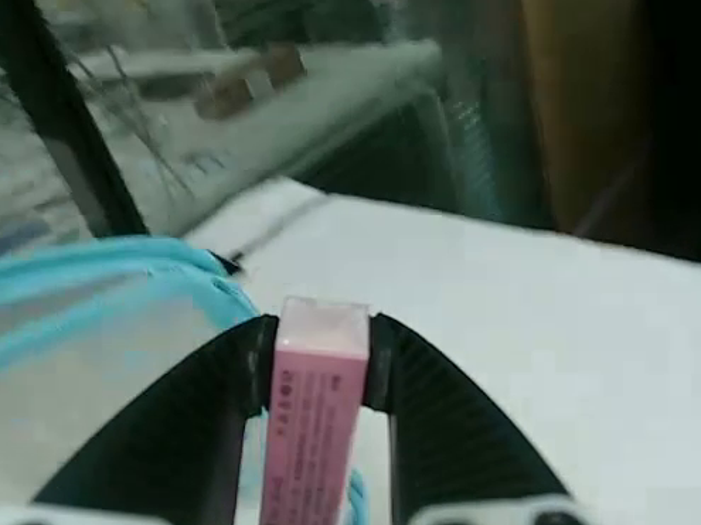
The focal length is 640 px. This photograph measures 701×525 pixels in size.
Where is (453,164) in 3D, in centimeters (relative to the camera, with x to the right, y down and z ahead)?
(17.1, -16.2, 105.2)

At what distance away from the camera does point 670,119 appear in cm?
150.8

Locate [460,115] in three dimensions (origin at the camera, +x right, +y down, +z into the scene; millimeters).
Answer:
(180, -240, 1032)

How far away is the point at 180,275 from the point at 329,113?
0.657 meters

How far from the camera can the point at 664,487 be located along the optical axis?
0.339 m

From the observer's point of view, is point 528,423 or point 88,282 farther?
point 528,423

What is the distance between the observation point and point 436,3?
932mm

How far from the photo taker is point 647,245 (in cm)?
153.9

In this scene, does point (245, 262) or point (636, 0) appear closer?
point (245, 262)

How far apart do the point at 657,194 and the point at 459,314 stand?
4.078 feet

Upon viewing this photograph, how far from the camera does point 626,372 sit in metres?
0.405

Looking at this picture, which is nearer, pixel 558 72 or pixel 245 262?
pixel 245 262

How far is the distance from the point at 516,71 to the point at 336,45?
37.7 centimetres

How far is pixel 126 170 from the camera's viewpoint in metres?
0.673

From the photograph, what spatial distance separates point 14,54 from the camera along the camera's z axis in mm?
576

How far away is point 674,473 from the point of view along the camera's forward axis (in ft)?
1.127

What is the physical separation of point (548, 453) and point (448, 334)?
124mm
